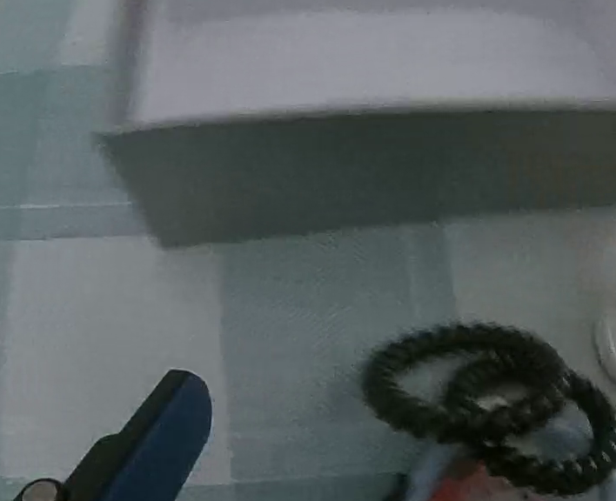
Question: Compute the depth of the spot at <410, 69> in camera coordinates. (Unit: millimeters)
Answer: roughly 203 millimeters

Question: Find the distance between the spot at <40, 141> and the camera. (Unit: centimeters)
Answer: roughly 19.2 centimeters

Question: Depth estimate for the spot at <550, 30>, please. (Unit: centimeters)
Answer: roughly 21.1 centimeters

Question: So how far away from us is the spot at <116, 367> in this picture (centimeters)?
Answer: roughly 16.4 centimeters

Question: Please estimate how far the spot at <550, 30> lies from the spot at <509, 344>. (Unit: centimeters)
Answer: roughly 15.0 centimeters

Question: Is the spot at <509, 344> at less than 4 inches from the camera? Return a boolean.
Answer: false

